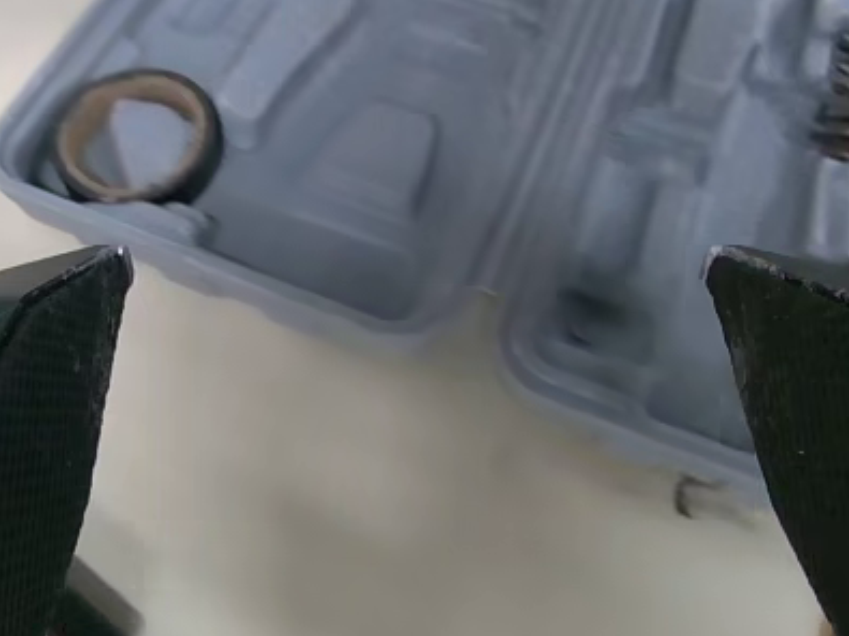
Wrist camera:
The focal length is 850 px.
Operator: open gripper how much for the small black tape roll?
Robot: Around 4.3 centimetres
